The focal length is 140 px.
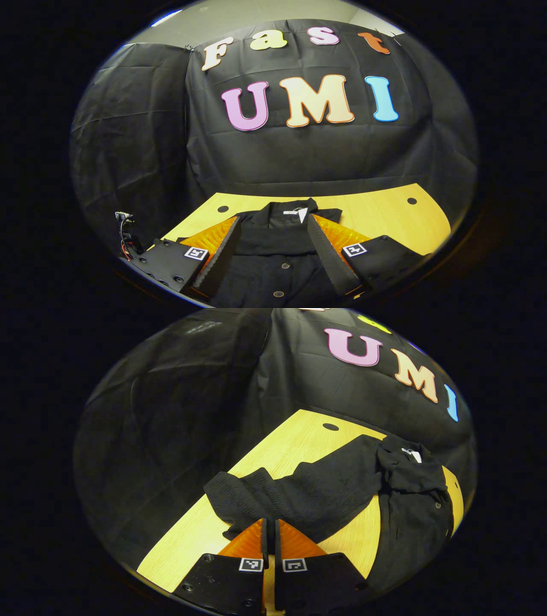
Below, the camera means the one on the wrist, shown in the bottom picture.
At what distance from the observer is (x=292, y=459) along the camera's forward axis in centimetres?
23.4

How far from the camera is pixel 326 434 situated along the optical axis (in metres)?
0.327

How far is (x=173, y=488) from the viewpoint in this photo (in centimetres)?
31.1

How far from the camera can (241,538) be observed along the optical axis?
0.090 m

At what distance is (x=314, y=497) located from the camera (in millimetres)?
157

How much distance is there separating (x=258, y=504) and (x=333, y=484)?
10.7 cm

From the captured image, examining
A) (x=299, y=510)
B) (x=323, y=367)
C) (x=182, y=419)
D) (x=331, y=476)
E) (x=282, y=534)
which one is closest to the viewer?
(x=282, y=534)

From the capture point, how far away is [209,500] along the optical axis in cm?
15.2

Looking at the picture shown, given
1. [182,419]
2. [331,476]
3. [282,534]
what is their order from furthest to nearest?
[182,419], [331,476], [282,534]

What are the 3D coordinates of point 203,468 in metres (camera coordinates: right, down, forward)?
(-0.240, 0.018, 0.418)

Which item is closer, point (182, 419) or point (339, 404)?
point (182, 419)

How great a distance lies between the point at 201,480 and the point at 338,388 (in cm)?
75.0

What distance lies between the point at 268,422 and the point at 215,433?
40.7cm

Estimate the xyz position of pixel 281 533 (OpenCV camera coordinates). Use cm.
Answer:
(0.8, 6.7, 10.0)

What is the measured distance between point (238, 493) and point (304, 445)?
181 millimetres

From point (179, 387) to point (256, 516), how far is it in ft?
1.228

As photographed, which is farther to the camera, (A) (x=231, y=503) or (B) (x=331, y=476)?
(B) (x=331, y=476)

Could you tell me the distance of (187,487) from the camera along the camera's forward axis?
14.35 inches

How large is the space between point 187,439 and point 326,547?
416 millimetres

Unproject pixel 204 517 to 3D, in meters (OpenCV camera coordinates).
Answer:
(-0.082, 0.074, 0.135)

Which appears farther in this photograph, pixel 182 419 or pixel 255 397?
pixel 255 397

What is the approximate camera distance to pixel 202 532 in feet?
0.389

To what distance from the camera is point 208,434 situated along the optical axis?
1.330ft
